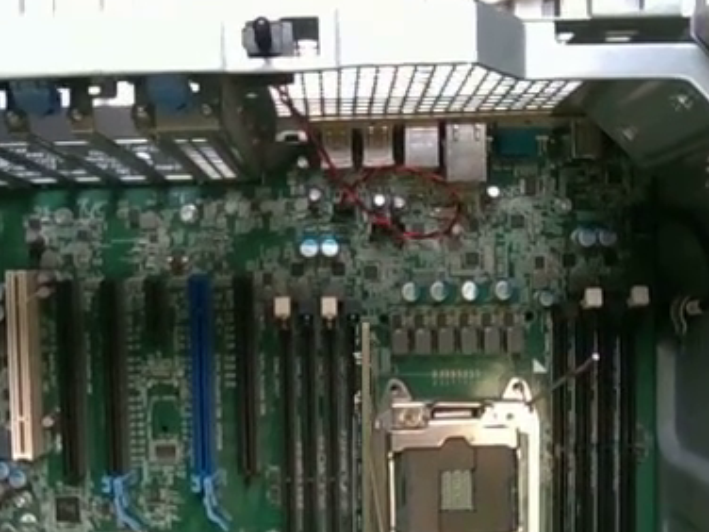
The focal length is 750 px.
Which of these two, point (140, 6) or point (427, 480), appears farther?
point (140, 6)

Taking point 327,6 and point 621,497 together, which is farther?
point 621,497

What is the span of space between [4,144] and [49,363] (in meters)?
0.124

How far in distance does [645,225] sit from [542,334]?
0.068 metres

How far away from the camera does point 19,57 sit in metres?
0.191

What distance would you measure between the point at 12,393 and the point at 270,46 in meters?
0.216

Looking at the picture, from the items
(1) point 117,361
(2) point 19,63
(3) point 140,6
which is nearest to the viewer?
(2) point 19,63

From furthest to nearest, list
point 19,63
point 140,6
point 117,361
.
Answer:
point 140,6 > point 117,361 > point 19,63

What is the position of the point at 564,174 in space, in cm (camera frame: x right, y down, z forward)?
(9.5, -4.1, 34.9)

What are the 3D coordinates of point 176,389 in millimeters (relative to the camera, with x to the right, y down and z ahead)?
(-83, 58, 338)

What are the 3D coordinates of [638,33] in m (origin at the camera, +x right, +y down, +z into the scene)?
(0.078, -0.063, 0.213)

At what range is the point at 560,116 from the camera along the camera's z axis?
319 mm

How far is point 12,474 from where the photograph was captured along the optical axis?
330 mm

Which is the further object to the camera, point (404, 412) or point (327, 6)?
point (404, 412)

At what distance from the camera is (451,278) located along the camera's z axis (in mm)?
345

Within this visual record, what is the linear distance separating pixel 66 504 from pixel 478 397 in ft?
0.653

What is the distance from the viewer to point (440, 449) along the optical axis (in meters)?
0.338

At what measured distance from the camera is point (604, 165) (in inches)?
13.75

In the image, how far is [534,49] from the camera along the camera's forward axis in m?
0.211

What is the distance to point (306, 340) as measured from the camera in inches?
13.36

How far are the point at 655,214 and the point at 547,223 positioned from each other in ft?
0.160

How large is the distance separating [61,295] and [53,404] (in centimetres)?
5.1

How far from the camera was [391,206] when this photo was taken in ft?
1.123
